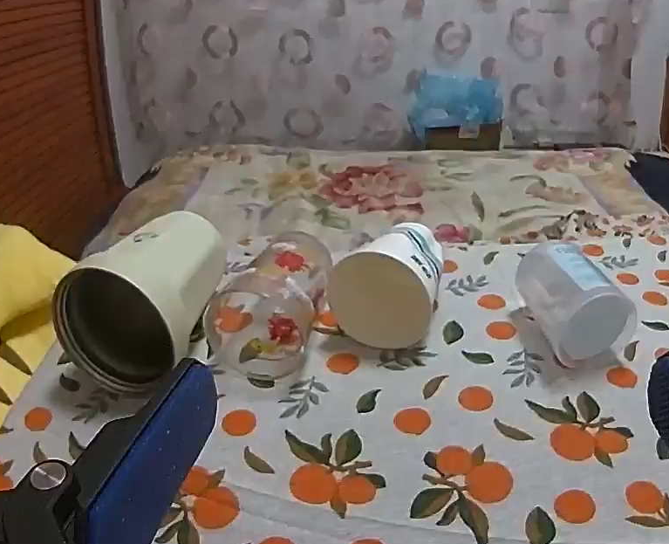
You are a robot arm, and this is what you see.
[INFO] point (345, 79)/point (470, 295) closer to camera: point (470, 295)
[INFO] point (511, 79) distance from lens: 2.01 metres
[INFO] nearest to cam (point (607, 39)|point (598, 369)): point (598, 369)
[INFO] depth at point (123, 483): 0.08 metres
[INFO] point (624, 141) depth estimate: 2.04 metres
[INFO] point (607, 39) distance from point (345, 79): 1.11 metres
